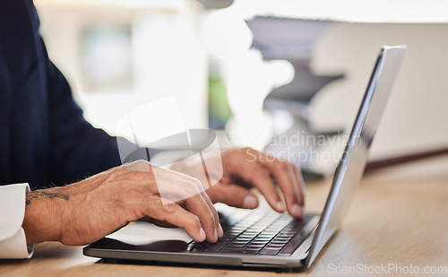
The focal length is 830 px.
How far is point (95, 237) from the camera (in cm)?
77.5
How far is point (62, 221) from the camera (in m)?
0.776
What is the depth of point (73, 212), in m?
0.775
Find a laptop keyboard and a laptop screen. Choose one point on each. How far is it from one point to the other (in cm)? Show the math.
Laptop keyboard: at (257, 234), depth ≈ 82.9 cm
Laptop screen: at (357, 146), depth ≈ 76.7 cm
Offset in the image plane ≈ 12.6 cm
Depth offset = 82.9 - 76.7 = 6.2 cm
Straight-line distance = sqrt(offset in the image plane^2 + depth offset^2) = sqrt(12.6^2 + 6.2^2) = 14.0 cm
